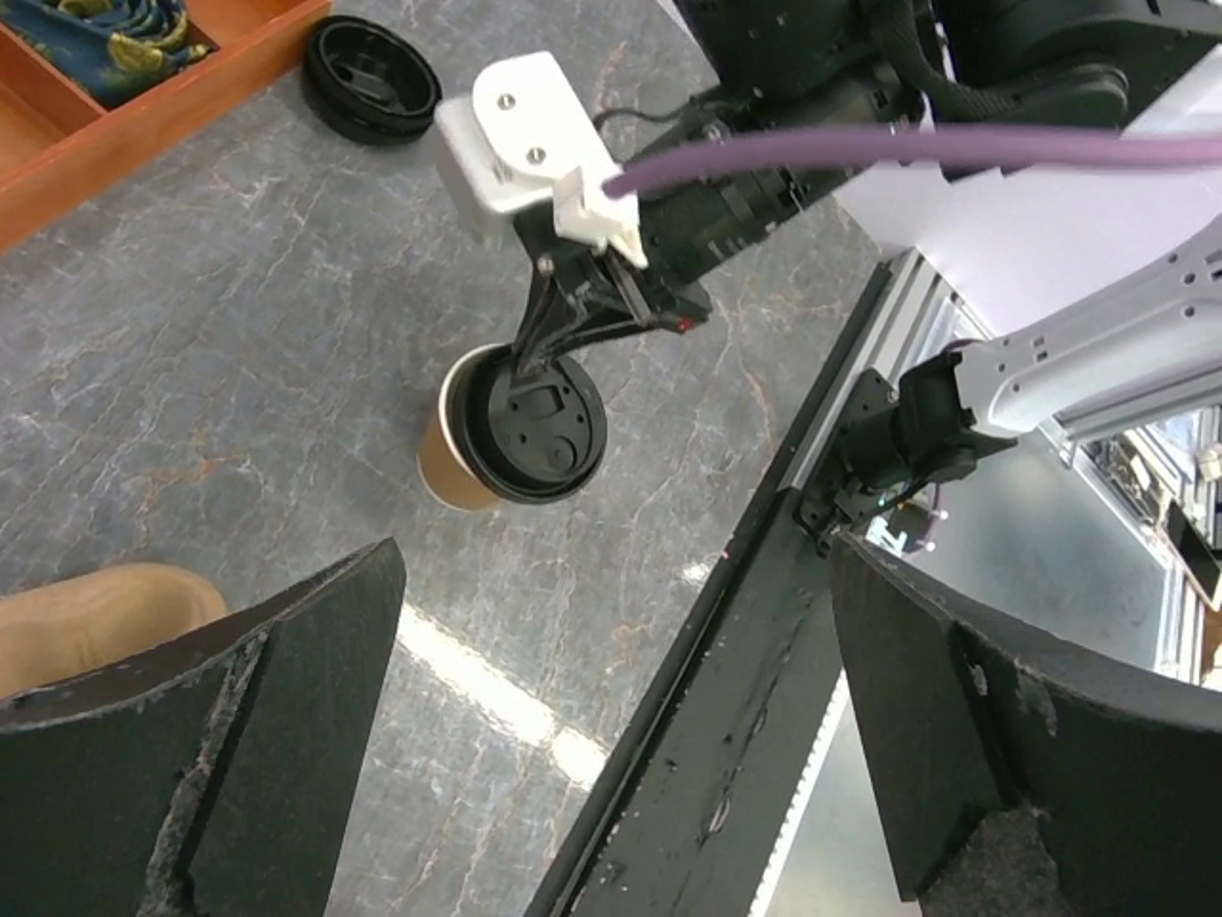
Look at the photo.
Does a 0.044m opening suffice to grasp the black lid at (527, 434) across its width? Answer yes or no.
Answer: No
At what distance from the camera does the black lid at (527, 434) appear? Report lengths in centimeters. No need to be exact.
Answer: 39cm
